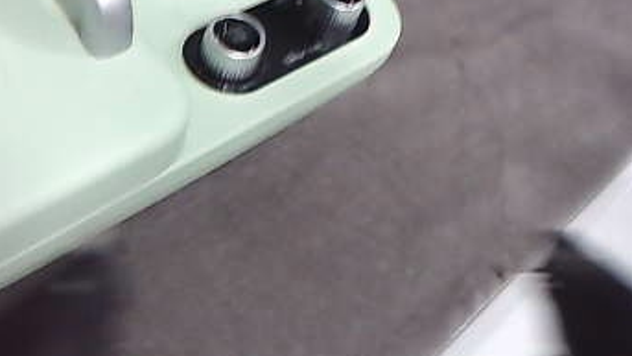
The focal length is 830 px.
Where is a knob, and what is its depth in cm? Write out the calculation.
Pixel: (233, 39)
Opposite edges: (234, 15), (234, 82)
Apparent span = 82 - 15 = 67 px
Real span: about 3.8 cm
Distance from the camera = focal length * real span / apparent span = 830 * 3.8 / 67 = 47.1 cm
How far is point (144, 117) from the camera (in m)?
0.380
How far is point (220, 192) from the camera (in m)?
0.471
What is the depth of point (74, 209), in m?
0.363
